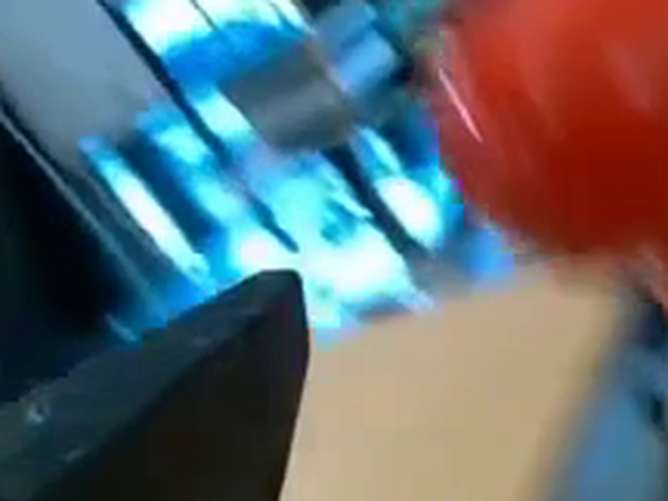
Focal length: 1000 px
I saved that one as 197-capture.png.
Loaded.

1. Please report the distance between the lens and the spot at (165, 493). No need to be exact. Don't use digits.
seventy-seven millimetres
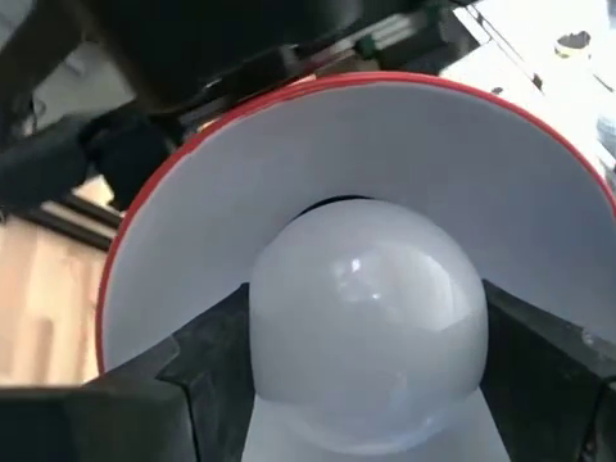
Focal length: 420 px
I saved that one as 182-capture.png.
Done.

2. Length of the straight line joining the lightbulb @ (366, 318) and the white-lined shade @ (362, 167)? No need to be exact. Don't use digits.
thirty-eight millimetres
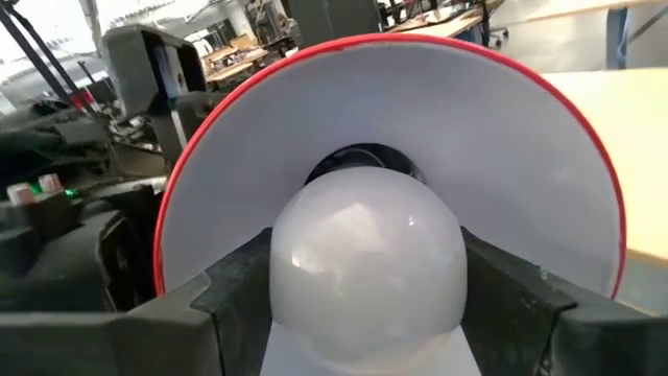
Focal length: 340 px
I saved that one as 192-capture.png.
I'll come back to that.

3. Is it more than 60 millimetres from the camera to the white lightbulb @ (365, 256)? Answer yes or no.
yes
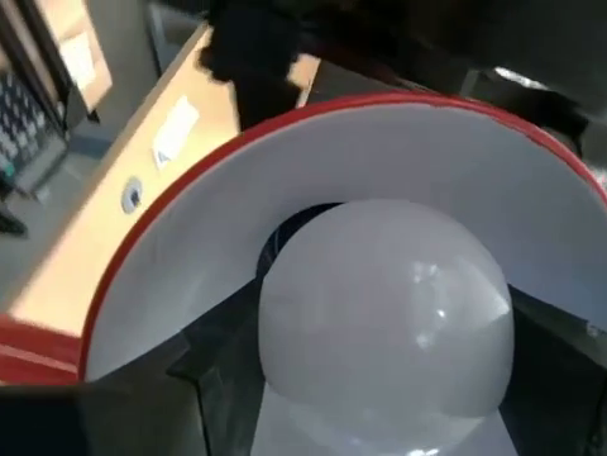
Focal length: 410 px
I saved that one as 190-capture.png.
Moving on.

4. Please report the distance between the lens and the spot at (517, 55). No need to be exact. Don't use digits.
seventy-two millimetres
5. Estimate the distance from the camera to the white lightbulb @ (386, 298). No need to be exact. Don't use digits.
seventy-five millimetres
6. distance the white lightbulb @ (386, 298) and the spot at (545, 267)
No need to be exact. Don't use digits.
fifty-two millimetres
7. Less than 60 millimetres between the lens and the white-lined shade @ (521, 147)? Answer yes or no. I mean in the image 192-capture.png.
no
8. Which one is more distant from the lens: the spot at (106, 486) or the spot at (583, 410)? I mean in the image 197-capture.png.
the spot at (583, 410)
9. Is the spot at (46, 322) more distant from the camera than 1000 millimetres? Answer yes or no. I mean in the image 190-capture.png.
no
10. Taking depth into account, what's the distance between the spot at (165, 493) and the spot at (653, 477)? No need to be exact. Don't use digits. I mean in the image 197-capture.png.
nine hundred millimetres
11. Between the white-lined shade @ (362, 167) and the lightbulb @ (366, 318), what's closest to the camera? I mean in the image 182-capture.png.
the lightbulb
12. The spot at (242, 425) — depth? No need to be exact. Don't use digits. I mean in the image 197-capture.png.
ninety-one millimetres
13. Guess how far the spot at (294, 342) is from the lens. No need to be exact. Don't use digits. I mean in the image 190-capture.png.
seventy-nine millimetres
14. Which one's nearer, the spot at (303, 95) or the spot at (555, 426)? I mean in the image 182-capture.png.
the spot at (555, 426)
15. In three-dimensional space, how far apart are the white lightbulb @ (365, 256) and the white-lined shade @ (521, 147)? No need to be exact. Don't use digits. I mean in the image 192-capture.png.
fifty-five millimetres
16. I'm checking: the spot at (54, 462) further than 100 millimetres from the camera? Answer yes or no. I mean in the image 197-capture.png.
no
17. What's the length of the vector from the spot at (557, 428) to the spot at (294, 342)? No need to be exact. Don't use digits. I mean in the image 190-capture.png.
forty-seven millimetres
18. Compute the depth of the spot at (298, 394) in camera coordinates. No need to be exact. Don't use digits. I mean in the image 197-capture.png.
one hundred eight millimetres
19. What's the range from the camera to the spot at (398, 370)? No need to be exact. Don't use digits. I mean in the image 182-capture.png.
seventy-six millimetres
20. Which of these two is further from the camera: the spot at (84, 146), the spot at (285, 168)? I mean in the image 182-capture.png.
the spot at (84, 146)
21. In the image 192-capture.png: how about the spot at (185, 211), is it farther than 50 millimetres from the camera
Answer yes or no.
yes
